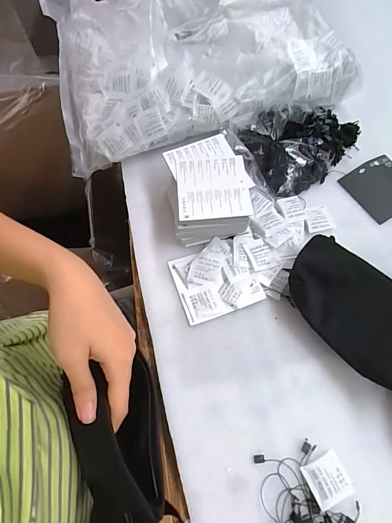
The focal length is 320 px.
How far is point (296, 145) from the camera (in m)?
0.447
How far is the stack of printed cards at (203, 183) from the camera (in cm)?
43.6
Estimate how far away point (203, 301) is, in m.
0.394
